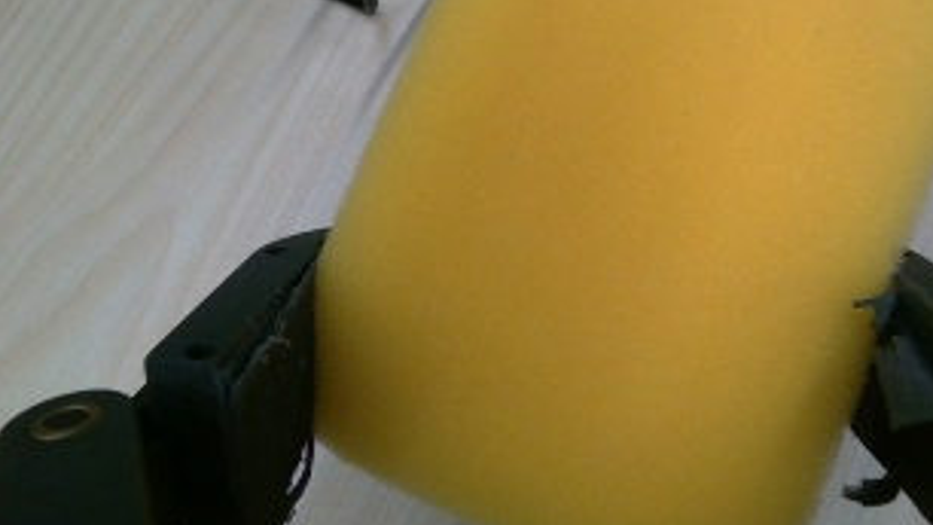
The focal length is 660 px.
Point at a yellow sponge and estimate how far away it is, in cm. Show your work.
Position in the image: (647, 166)
Endpoints: (405, 76), (894, 255)
Apparent size = √((894 - 405)² + (255 - 76)²) = 521 px
Physical size ≈ 6.6 cm
Depth = focal length × physical size / apparent size = 660 × 6.6 / 521 = 8.4 cm
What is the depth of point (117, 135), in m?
0.191
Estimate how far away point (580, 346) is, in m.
0.077
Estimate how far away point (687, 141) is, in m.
0.077
